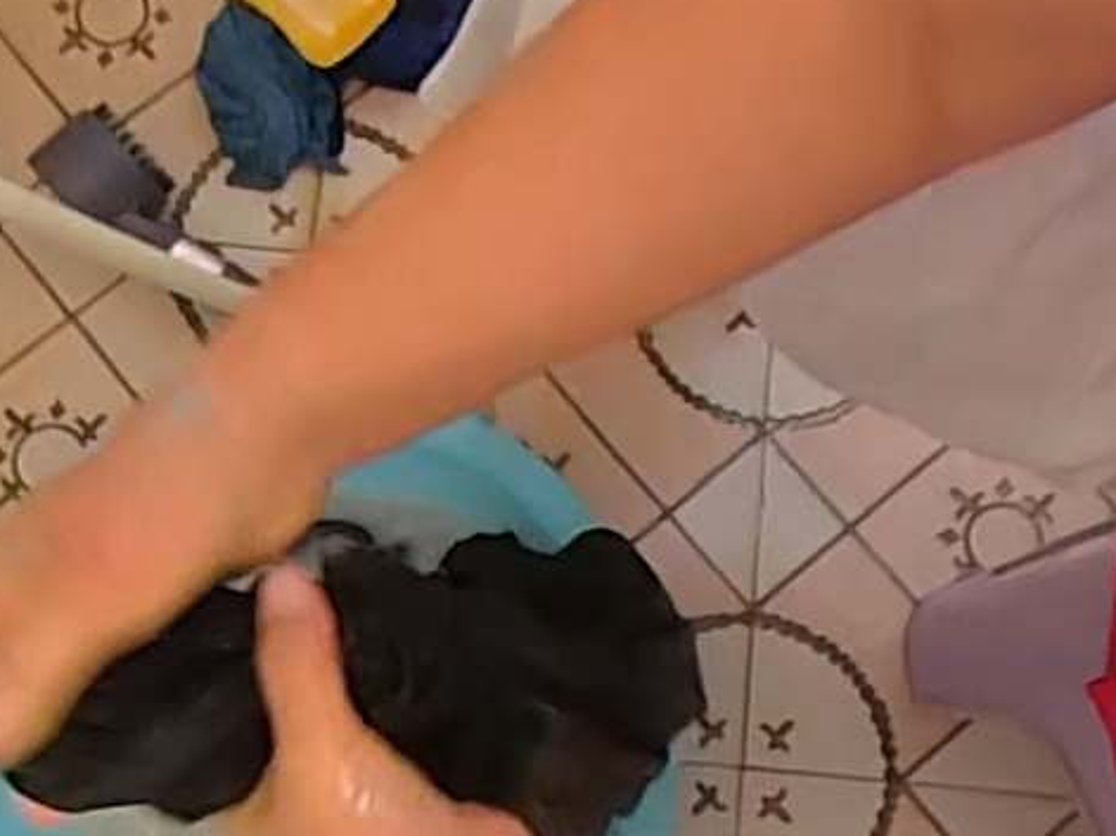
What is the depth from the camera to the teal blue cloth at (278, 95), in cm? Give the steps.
Edges: (250, 5), (251, 191)
Real size parallel to the image plane ≈ 11.7 cm
Size in the image = sqrt((251 - 250)^2 + (191 - 5)^2) = 186 px
Focal length ≈ 1350 px
Distance from the camera = focal length * real size / size in the image = 1350 * 11.7 / 186 = 84.9 cm
